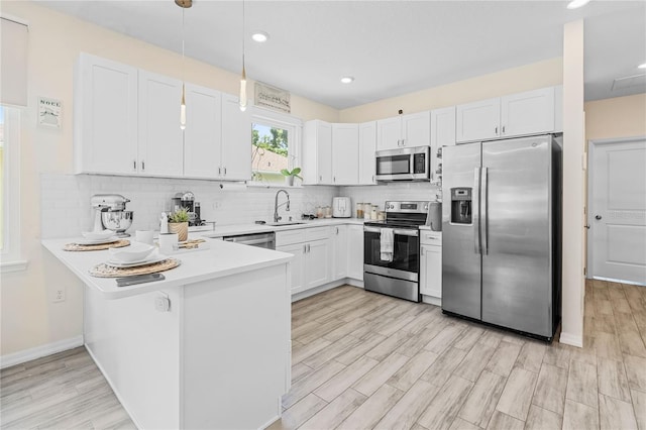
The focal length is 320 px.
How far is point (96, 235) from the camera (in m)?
2.16
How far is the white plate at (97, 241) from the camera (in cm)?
217.1
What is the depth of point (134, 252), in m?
1.46
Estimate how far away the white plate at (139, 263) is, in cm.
148.6
